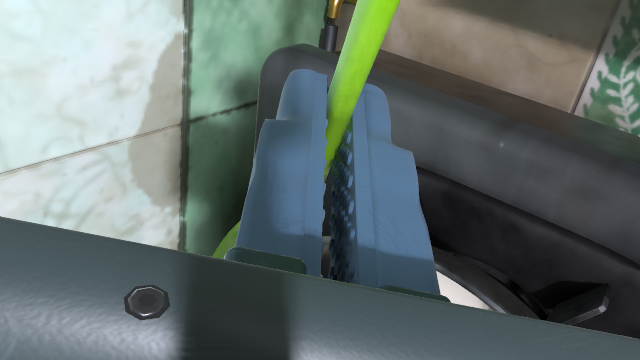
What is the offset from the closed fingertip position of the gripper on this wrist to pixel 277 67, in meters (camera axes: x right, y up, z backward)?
(-0.034, 0.062, -0.247)

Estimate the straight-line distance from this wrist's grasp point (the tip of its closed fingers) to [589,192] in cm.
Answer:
19.1

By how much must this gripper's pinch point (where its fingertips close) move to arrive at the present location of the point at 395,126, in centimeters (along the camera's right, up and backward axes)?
(4.5, 1.4, -19.6)

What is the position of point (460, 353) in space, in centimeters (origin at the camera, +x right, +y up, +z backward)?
(1.6, -2.0, -6.4)

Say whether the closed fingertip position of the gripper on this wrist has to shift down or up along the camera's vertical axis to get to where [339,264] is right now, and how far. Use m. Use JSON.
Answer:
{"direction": "down", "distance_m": 0.036}

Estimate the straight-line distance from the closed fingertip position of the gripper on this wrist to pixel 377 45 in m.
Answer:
0.044

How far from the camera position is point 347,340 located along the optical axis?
0.202 ft

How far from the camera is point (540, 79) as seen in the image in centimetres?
43.0

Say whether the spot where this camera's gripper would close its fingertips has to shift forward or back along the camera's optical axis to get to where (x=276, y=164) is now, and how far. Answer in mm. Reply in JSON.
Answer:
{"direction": "back", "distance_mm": 45}

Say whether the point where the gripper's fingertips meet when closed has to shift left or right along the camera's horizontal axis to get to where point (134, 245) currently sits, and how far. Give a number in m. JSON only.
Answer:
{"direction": "left", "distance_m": 0.025}

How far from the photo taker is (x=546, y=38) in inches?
16.46

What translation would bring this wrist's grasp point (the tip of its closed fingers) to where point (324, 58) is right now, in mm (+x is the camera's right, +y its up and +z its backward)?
(0, 65, -231)

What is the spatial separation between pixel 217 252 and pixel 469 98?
221 millimetres

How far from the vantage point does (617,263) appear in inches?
10.98

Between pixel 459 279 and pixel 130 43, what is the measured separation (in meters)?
0.278

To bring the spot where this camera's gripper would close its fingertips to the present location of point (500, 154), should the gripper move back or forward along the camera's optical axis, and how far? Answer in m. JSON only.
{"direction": "forward", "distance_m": 0.156}

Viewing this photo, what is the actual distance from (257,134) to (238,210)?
15.2 cm

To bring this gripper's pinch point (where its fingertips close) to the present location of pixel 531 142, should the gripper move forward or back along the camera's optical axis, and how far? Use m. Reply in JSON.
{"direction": "forward", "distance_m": 0.148}

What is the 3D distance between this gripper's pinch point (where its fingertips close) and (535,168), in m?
0.186

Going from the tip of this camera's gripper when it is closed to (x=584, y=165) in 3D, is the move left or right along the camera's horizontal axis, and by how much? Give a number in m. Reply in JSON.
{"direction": "right", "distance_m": 0.135}
